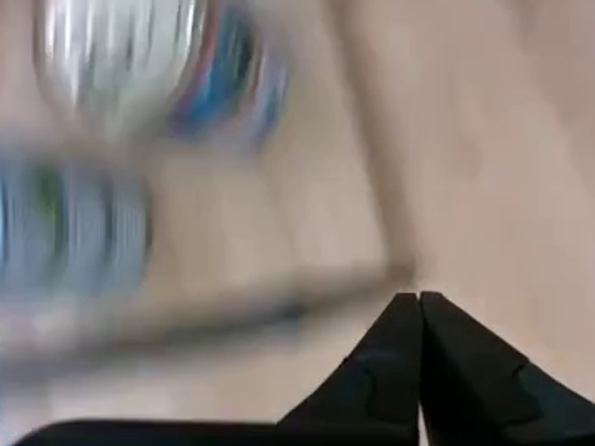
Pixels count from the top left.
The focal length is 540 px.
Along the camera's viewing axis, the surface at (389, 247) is 0.310 metres out.
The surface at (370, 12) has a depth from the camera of 0.325 metres.
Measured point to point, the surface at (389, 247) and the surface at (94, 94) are 0.171 metres apart.
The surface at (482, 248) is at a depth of 0.291 metres.
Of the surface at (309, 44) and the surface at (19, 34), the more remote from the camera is the surface at (19, 34).
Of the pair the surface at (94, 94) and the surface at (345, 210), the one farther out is the surface at (345, 210).
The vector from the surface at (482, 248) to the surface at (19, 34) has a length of 0.366 metres.
